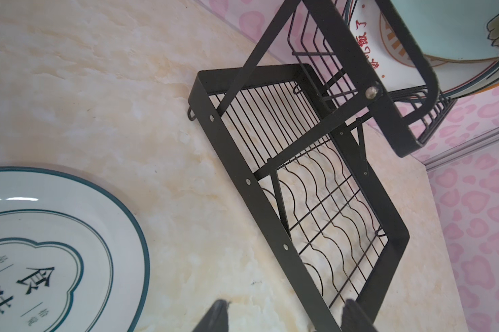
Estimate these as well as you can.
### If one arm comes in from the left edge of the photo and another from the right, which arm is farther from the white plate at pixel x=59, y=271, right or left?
right

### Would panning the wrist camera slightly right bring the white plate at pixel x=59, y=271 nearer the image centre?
no

